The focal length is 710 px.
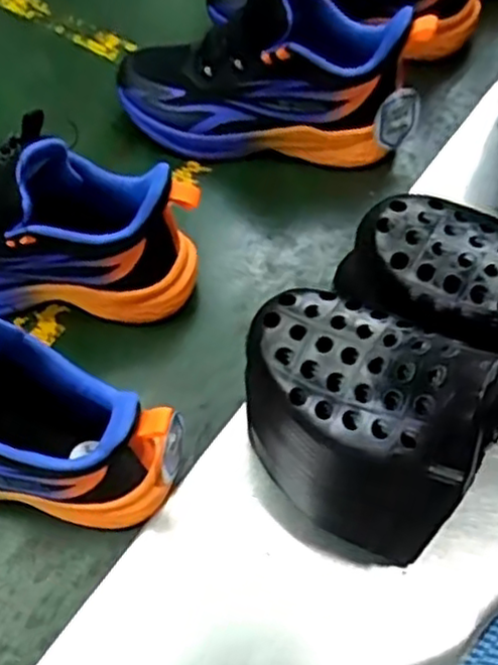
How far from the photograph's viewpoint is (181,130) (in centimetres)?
67.3

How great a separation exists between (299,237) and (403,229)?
20.8cm

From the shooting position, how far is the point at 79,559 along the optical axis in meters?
0.465

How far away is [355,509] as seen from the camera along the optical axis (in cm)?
42.1

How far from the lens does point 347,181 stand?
67.9cm

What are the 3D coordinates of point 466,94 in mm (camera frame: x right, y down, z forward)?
(212, -229, 755)

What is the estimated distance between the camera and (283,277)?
0.602 meters

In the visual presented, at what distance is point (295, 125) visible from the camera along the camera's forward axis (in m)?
0.654

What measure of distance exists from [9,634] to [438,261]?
35.6cm

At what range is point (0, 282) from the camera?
54.8 centimetres

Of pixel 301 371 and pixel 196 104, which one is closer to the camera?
pixel 301 371

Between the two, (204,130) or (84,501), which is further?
(204,130)

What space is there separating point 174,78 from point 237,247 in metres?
0.160

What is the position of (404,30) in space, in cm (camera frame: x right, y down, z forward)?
(11.8, -22.8, 59.5)

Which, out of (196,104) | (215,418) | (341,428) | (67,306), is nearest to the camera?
(341,428)

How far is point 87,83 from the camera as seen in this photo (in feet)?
2.485

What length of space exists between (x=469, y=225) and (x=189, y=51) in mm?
352

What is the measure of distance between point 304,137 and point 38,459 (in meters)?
0.389

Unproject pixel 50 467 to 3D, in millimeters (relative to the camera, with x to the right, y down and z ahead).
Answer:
(-120, 82, 415)

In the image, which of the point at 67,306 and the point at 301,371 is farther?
the point at 67,306

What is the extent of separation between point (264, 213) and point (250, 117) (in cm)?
8.1

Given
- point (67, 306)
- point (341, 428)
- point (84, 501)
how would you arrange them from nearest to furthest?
point (341, 428)
point (84, 501)
point (67, 306)

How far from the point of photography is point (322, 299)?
412 millimetres
